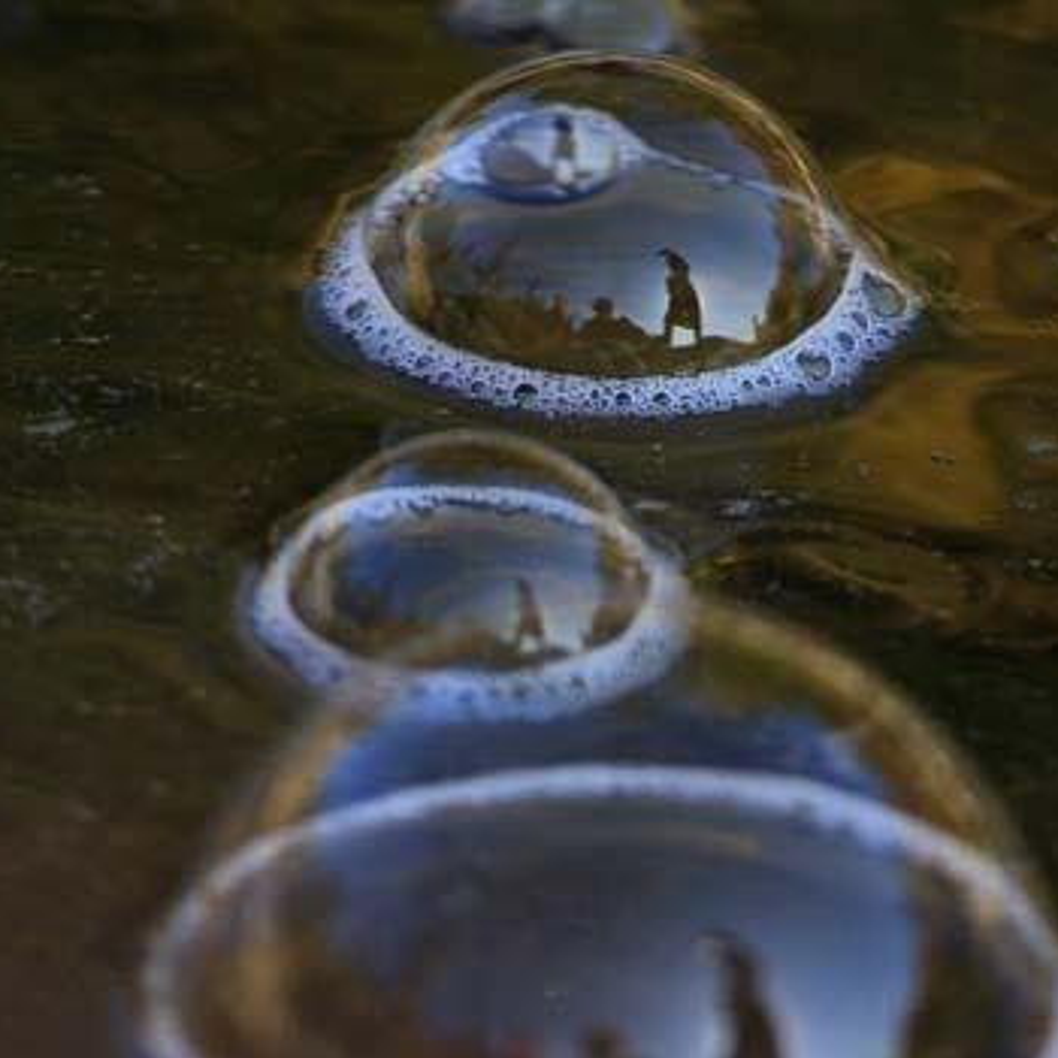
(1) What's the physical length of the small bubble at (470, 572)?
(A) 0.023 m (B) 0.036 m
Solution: (A)
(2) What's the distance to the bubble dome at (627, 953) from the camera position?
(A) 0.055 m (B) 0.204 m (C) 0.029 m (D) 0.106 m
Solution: (B)
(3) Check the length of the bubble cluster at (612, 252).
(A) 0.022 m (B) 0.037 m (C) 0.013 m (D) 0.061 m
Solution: (B)
